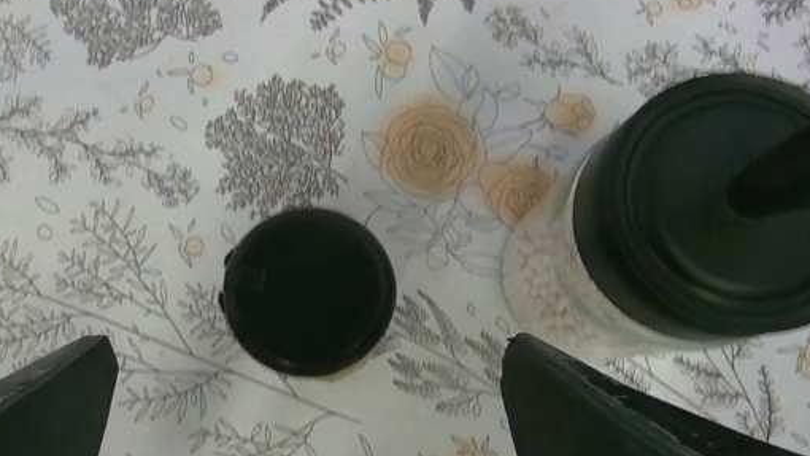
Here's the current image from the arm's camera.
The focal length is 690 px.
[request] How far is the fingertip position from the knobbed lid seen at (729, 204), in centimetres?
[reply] roughly 9.9 centimetres
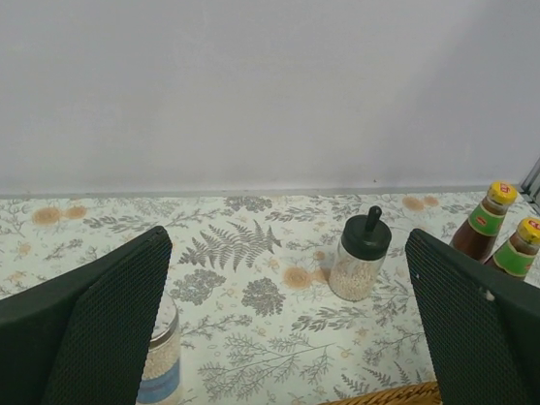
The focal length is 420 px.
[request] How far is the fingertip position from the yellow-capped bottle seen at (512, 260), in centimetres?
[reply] roughly 42.5 centimetres
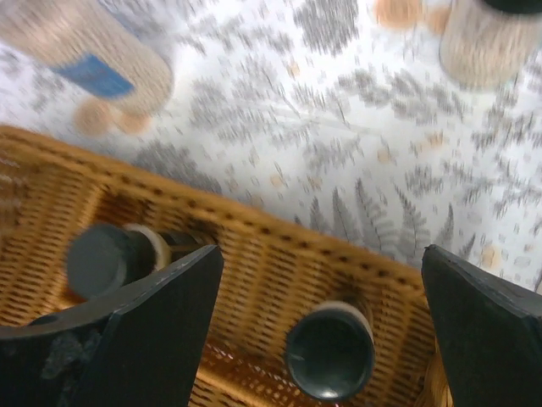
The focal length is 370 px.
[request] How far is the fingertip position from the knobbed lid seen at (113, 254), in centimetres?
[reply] roughly 11.3 centimetres
